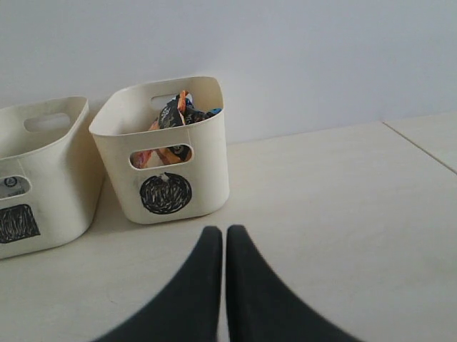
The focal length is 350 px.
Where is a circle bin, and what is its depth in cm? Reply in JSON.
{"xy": [198, 179], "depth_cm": 45.8}
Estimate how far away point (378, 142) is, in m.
0.615
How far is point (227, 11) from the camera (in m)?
0.582
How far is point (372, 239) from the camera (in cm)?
40.4
